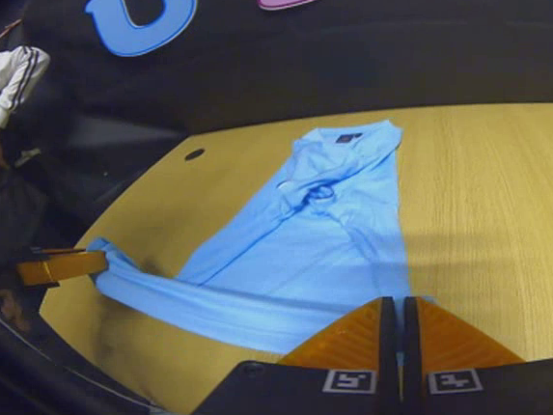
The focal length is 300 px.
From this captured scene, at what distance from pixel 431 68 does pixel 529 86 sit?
213mm

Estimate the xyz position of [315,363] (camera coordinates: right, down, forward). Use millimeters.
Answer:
(7, 62, 89)

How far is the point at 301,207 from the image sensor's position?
1.235ft

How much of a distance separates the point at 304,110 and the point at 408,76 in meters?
0.262

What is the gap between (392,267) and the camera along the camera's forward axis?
0.253m

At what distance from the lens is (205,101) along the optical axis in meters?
0.750

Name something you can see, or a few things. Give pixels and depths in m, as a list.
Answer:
- shirt [317,240]: 0.319 m

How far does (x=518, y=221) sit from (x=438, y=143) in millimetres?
216

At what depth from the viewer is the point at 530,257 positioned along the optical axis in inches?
7.32

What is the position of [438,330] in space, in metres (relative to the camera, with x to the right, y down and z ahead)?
(0.061, 0.060, 0.097)

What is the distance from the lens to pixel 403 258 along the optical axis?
257mm

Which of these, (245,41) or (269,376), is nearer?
(269,376)

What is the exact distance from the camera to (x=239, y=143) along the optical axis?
69.6 cm

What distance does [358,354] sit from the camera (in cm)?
9.1

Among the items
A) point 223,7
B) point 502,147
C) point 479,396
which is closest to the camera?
point 479,396

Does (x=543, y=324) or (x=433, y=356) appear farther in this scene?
(x=543, y=324)

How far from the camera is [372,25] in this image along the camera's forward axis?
1.347 ft

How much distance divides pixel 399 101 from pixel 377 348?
588 mm
